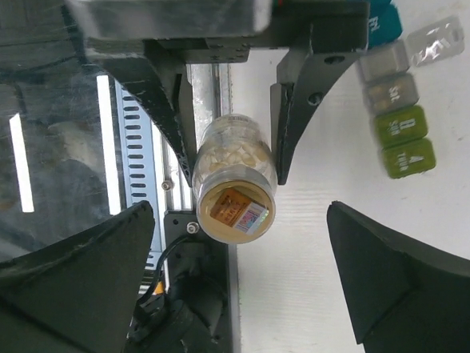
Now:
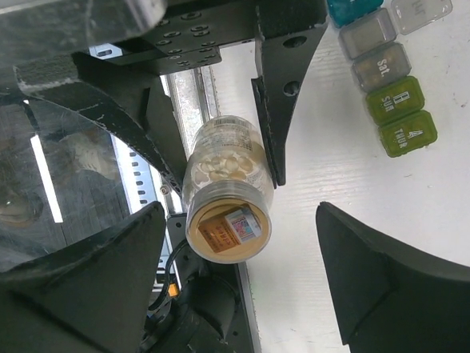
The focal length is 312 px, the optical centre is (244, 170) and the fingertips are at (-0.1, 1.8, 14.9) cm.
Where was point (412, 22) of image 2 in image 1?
[424, 57]
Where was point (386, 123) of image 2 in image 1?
[390, 146]
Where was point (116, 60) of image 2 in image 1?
[164, 43]
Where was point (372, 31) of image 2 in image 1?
[387, 60]
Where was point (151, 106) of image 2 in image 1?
[182, 91]
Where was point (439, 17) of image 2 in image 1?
[449, 55]
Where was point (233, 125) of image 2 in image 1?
[246, 122]
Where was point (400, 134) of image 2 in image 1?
[402, 158]
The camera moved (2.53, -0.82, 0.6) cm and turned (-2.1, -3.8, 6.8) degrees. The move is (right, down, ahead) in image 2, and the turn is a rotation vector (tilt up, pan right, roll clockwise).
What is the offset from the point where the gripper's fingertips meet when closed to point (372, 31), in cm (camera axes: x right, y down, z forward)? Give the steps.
In image 1: (387, 60)
Lens distortion: small
With the camera's turn undone = (387, 60) rotated by (2.1, 3.8, -6.8) degrees = (400, 25)
Disparity in x = 400 − 372 = 28 px
Pixels from centre = 400 − 244 = 156 px
Depth = (focal length × move right − pixels from centre × move ahead) ÷ disparity = (312 × 2.53 − 156 × 0.6) ÷ 28 = (789.36 − 93.6) ÷ 28 = 695.76 ÷ 28 = 24.8 cm
Right of the camera = (x − centre x) × depth ÷ focal length = (372 − 244) × 24.8 ÷ 312 = 10.2 cm
Down from the camera = (y − centre y) × depth ÷ focal length = (31 − 170) × 24.8 ÷ 312 = -11.0 cm
From the fingertips = (right, down, depth) − fingertips = (10.2, -11.0, 24.8) − (-0.1, 1.8, 14.9) = (10.3, -12.8, 9.9) cm
Between the fingers? no
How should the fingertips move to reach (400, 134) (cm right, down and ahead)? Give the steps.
In image 1: (402, 158)
Lens distortion: small
With the camera's turn undone = (402, 158) rotated by (2.1, 3.8, -6.8) degrees = (426, 125)
Disparity in x = 426 − 400 = 26 px
Pixels from centre = 426 − 244 = 182 px
Depth = (focal length × move right − pixels from centre × move ahead) ÷ disparity = (312 × 2.53 − 182 × 0.6) ÷ 26 = (789.36 − 109.2) ÷ 26 = 680.16 ÷ 26 = 26.2 cm
Right of the camera = (x − centre x) × depth ÷ focal length = (400 − 244) × 26.2 ÷ 312 = 13.1 cm
Down from the camera = (y − centre y) × depth ÷ focal length = (134 − 170) × 26.2 ÷ 312 = -3.0 cm
From the fingertips = (right, down, depth) − fingertips = (13.1, -3.0, 26.2) − (-0.1, 1.8, 14.9) = (13.2, -4.8, 11.3) cm
Between the fingers? no
